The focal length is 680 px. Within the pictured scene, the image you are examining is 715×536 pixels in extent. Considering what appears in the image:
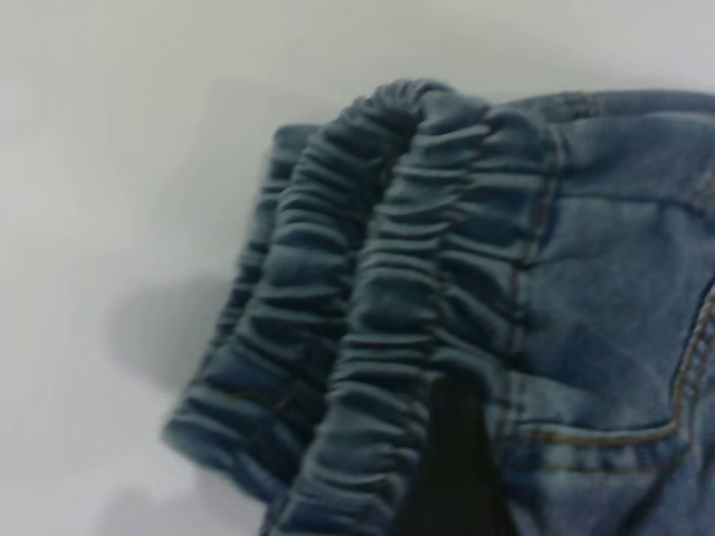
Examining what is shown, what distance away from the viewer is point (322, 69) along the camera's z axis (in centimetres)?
21.3

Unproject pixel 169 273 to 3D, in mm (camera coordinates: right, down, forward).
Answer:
(-55, -1, 194)

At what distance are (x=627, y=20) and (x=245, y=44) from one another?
0.127m

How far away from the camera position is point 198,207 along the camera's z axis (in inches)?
7.83

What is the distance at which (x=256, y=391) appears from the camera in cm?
16.1

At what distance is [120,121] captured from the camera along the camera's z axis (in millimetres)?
200

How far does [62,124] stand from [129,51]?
0.029 meters

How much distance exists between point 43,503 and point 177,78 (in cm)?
12.4

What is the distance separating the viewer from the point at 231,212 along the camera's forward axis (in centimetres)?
20.0

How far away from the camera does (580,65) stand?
0.748 ft

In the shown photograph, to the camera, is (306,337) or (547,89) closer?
(306,337)

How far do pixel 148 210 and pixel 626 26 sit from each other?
0.167 m

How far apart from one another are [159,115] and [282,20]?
0.160 ft

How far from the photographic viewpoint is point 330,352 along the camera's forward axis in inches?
6.36

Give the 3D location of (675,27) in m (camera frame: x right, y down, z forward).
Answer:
(0.105, -0.084, 0.234)

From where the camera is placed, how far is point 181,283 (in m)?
0.194

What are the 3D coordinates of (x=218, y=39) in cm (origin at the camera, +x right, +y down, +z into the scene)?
(-4.5, -7.2, 20.9)

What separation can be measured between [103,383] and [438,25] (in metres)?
0.150

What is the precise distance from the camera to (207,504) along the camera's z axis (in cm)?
18.6
